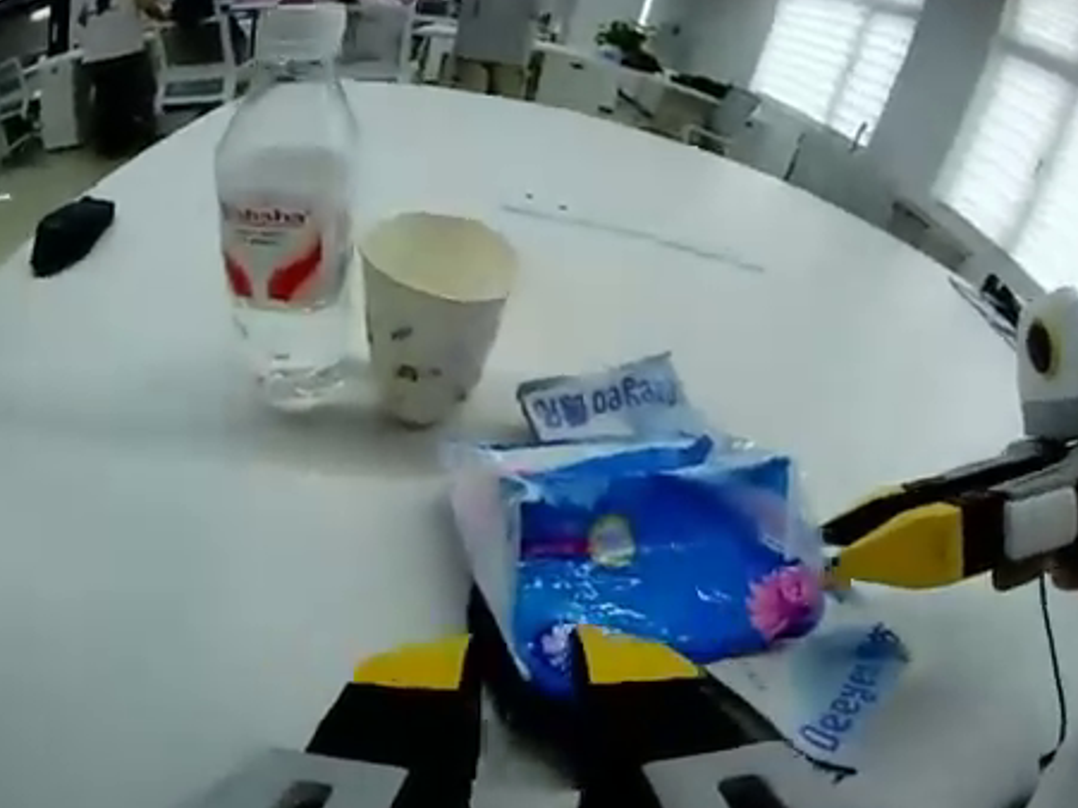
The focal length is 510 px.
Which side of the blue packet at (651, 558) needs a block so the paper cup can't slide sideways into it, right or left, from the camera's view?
Left

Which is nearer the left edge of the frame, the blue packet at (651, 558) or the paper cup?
The paper cup

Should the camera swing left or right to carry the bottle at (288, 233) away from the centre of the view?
Right

